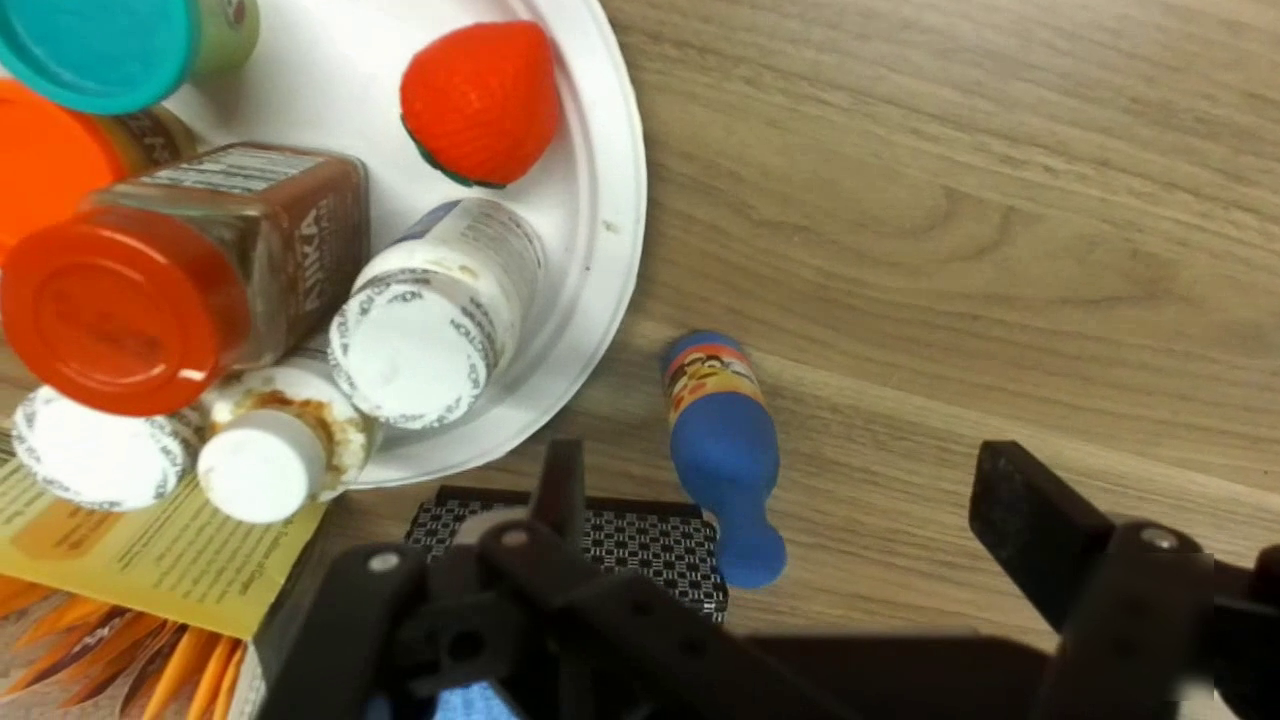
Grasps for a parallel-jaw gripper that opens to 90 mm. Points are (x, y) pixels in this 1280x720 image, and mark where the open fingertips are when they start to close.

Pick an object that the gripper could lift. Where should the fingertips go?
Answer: [[643, 468], [828, 495]]

